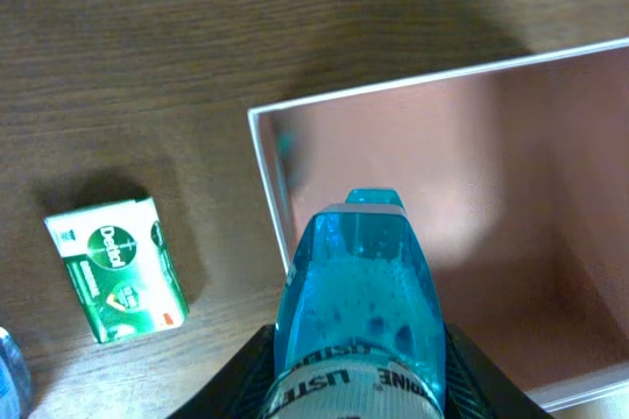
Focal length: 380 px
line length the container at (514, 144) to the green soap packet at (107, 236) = 275 millimetres
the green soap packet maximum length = 86 millimetres
